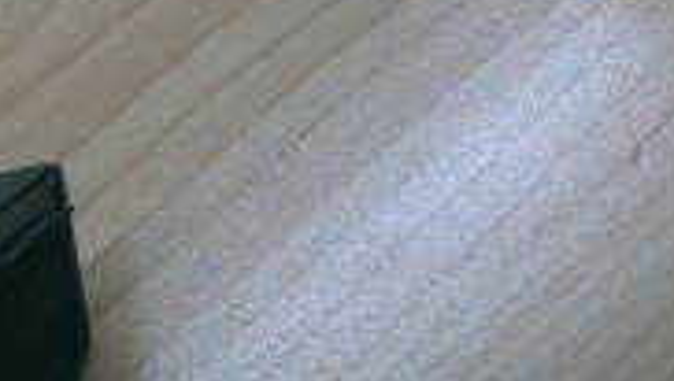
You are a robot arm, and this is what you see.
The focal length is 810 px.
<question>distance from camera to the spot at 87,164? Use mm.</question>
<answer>110 mm.</answer>
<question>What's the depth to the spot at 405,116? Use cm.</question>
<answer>11.0 cm.</answer>
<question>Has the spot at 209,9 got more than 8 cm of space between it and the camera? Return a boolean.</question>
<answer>True</answer>
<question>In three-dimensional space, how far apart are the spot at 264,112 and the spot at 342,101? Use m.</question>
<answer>0.011 m.</answer>
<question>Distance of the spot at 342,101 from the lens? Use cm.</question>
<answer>11.2 cm.</answer>
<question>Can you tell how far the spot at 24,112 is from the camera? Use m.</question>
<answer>0.114 m.</answer>
